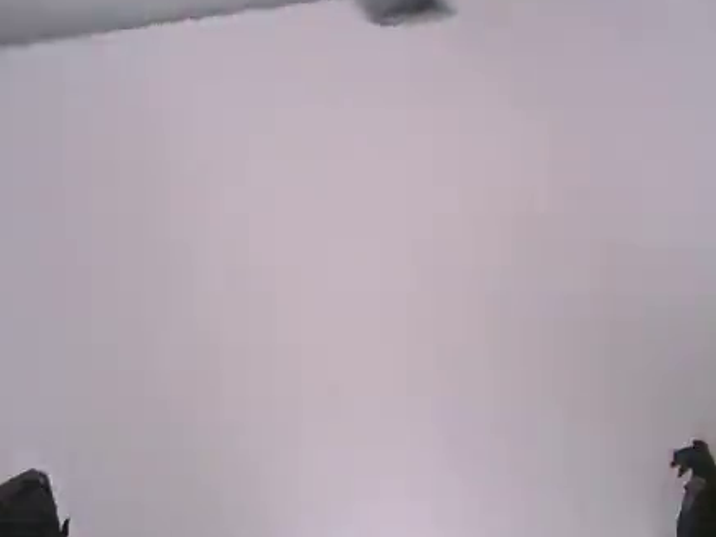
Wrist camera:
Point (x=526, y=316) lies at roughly 33.3 cm from the camera.
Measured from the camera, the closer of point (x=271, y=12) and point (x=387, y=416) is point (x=387, y=416).
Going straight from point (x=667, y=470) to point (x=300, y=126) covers 26.1 cm.
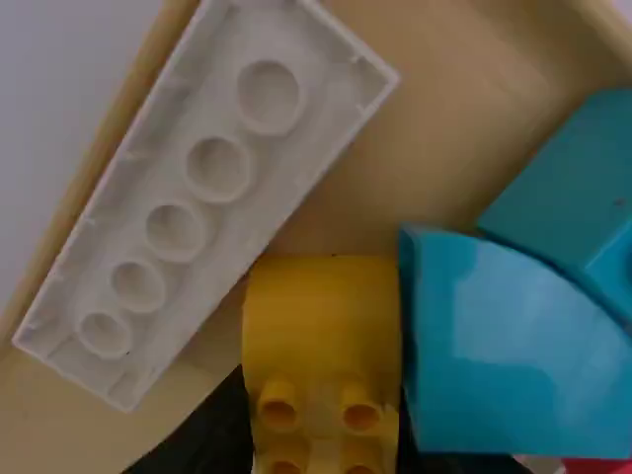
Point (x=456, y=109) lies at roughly 7.2 cm from the camera.
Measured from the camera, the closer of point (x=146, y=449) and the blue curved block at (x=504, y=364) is the blue curved block at (x=504, y=364).
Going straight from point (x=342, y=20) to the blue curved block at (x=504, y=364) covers 6.3 cm.
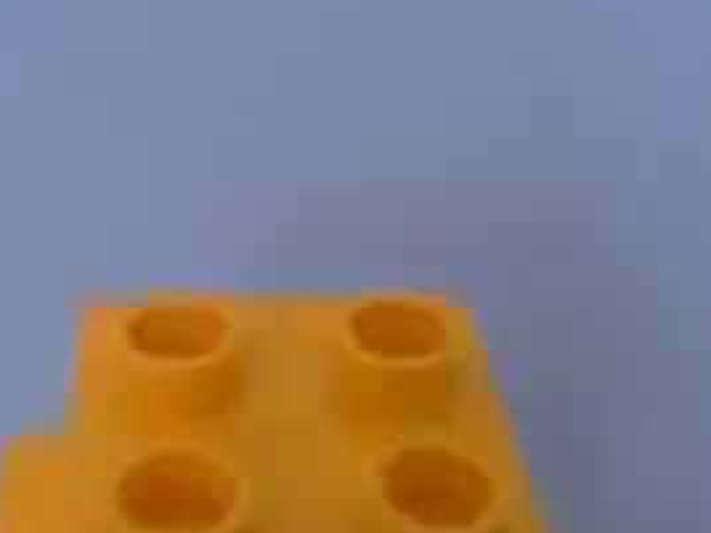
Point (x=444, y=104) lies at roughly 17.8 cm from the camera.
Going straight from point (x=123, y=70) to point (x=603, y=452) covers 10.0 cm.
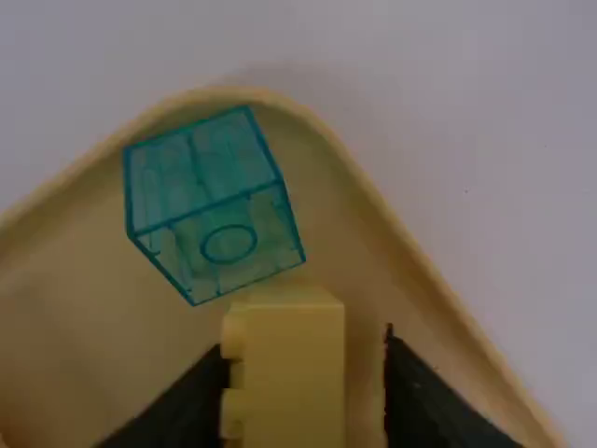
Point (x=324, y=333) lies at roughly 7.1 cm from the camera.
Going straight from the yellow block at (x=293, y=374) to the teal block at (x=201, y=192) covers 4.1 cm.
